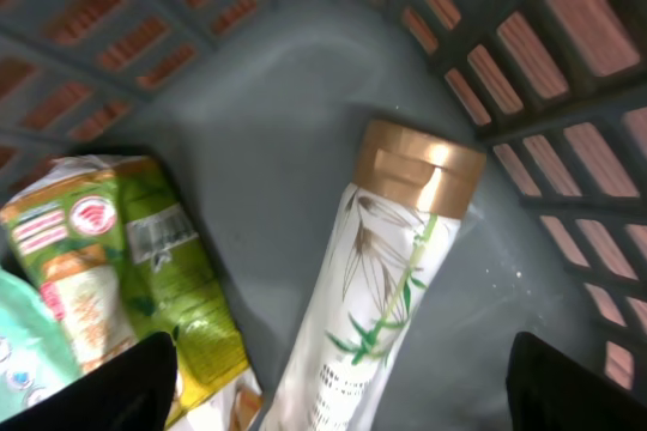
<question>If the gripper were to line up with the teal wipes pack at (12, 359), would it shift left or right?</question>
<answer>Easy: left.</answer>
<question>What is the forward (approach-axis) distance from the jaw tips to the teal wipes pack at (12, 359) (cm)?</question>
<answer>The teal wipes pack at (12, 359): 5.8 centimeters.</answer>
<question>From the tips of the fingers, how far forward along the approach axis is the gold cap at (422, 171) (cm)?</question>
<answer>Around 5.5 centimeters to go.</answer>
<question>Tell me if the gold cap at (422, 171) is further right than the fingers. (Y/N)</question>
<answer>Y</answer>
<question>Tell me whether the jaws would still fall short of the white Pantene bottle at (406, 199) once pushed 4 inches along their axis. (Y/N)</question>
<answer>N</answer>
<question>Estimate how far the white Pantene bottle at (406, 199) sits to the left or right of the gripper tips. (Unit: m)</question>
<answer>Maybe 0.026 meters right.</answer>
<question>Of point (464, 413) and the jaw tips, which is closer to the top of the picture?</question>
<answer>The jaw tips are closer to the top edge than point (464, 413).</answer>
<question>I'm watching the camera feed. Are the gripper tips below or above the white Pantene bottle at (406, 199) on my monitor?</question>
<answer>In the 2D image, the gripper tips are below the white Pantene bottle at (406, 199).</answer>
